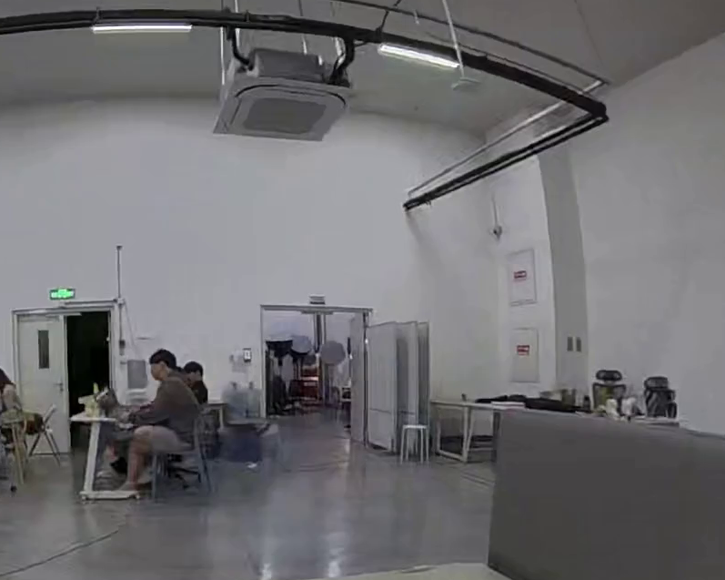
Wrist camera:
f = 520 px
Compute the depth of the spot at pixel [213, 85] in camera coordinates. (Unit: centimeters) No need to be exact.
722 centimeters
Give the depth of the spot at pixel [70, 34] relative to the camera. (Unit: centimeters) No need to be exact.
530 centimeters
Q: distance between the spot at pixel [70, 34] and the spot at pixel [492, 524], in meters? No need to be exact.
6.59 meters
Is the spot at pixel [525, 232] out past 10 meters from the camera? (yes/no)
No
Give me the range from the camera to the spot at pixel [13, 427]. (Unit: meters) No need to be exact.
4.24 meters
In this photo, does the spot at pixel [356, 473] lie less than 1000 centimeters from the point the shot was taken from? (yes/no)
Yes
